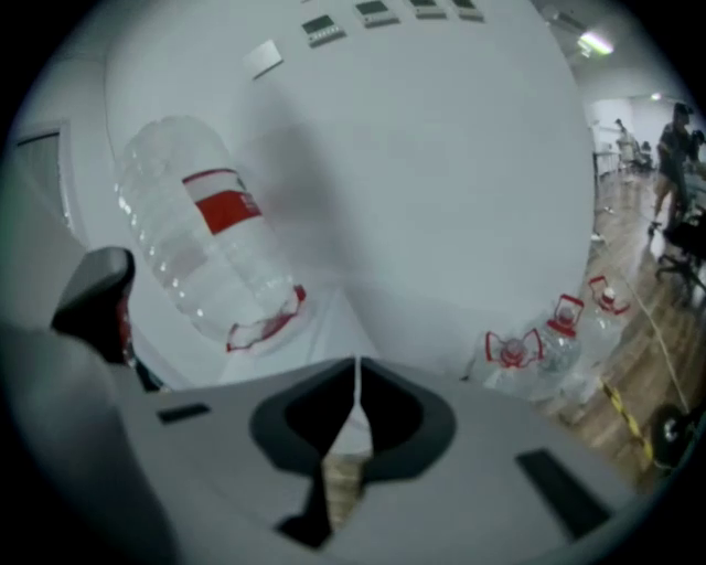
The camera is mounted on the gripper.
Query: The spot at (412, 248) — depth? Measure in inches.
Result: ~15.5 inches.
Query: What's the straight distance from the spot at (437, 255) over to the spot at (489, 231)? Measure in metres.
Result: ~0.156 metres.
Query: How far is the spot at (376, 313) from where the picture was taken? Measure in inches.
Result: ~19.4 inches.
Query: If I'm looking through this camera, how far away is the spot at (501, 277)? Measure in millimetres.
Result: ~403 millimetres.
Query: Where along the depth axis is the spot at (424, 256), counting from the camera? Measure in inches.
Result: ~15.8 inches.
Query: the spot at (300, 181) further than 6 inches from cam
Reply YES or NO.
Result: YES.
